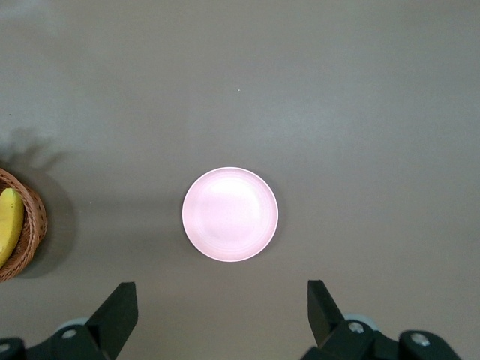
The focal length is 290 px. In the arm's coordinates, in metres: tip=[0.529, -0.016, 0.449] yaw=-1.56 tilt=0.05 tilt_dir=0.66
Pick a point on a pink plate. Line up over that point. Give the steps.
Pink plate: at (230, 214)
Going straight down, the gripper lands at: (241, 193)
Error right in the picture ≈ -0.023 m
Error up in the picture ≈ -0.045 m
Picture right, in the arm's axes = (cos(yaw), sin(yaw)) = (cos(-1.56), sin(-1.56)) = (0.011, -1.000)
Picture up, in the arm's axes = (-sin(yaw), cos(yaw)) = (1.000, 0.011)
Move = error right × picture right + error up × picture up = -0.023 × (0.011, -1.000) + (-0.045) × (1.000, 0.011) = (-0.045, 0.023) m
Target = tip + move = (0.529, -0.016) + (-0.045, 0.023) = (0.484, 0.007) m
Length of the move = √((-0.045)² + 0.023²) = 0.051 m
Lined up already (within 0.02 m)? 0.051 ≥ 0.02, so no
